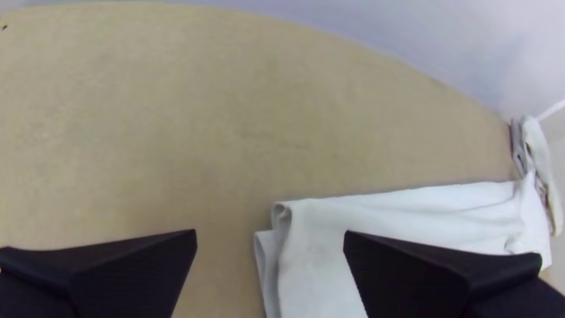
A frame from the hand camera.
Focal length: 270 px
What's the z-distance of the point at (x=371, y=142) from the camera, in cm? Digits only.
23.9

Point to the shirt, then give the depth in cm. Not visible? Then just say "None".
(x=325, y=279), 17.0 centimetres

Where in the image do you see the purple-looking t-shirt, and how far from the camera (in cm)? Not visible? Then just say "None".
None

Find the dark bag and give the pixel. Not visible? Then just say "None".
None

